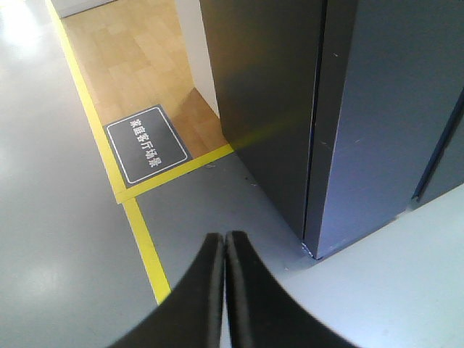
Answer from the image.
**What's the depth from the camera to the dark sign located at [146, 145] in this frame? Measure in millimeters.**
1507 mm.

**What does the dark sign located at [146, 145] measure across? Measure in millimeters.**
275 mm.

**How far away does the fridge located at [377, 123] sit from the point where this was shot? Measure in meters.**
0.714 m.

